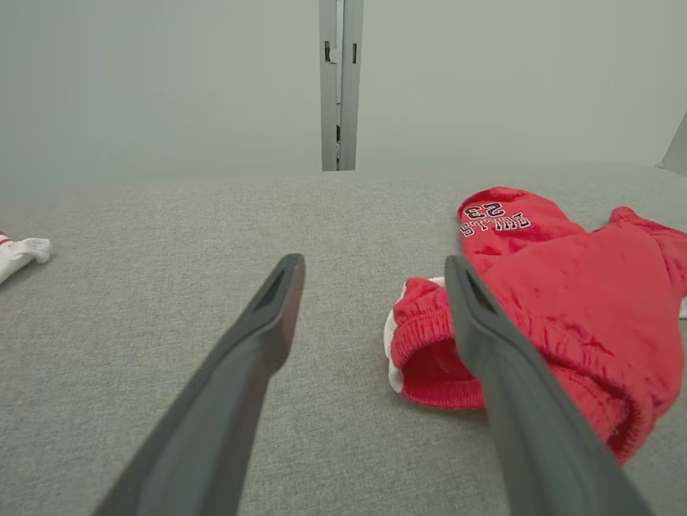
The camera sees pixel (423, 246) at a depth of 31.2 cm.
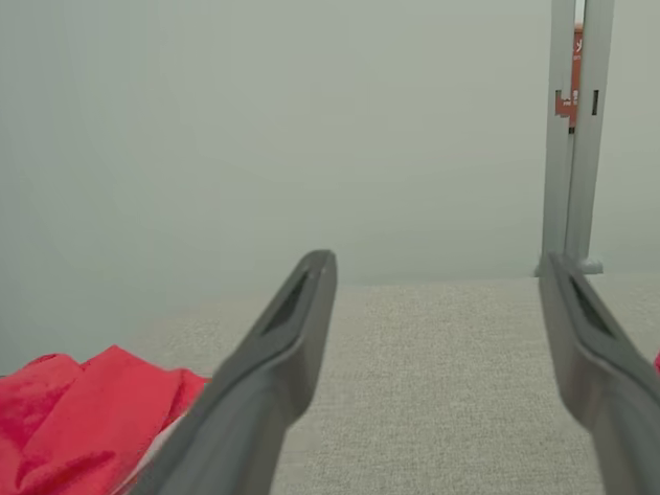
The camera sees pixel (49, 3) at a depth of 70.4 cm.
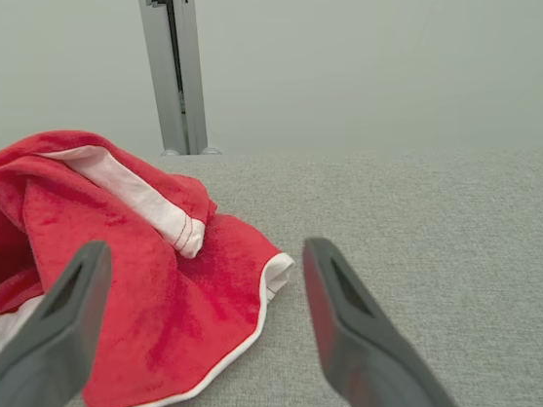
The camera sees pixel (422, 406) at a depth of 7.1 cm.
